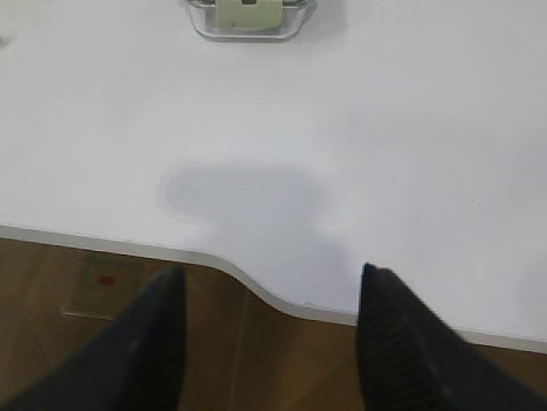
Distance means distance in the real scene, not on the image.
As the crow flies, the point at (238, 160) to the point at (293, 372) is 33.1 in.
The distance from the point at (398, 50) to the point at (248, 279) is 8.9 in.
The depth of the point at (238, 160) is 14.7 in.
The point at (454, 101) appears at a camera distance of 16.3 in.
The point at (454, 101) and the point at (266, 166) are 6.0 in apart.
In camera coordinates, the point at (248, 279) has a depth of 13.1 in.
